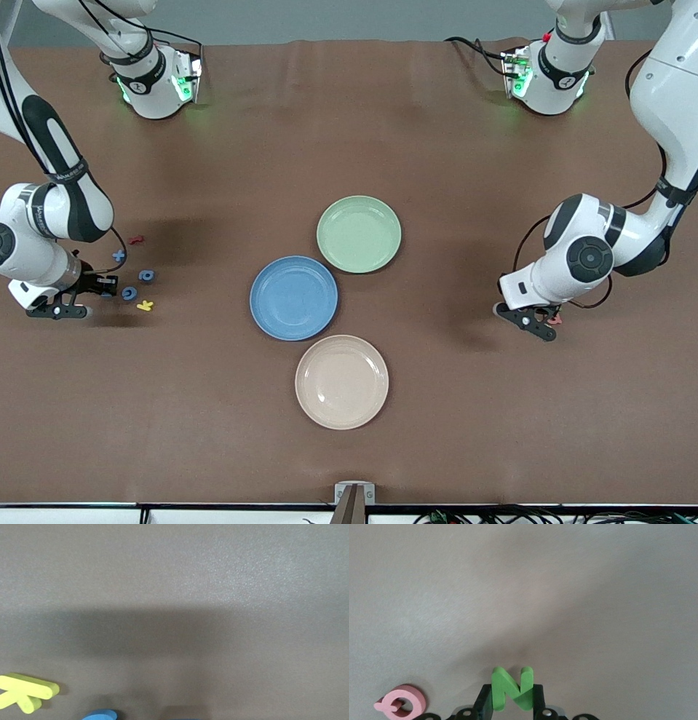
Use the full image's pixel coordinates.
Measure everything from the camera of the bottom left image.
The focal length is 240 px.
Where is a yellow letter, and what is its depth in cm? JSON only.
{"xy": [25, 693], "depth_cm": 14.2}
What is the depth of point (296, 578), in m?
0.136
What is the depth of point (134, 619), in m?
0.140
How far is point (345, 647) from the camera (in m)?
0.144
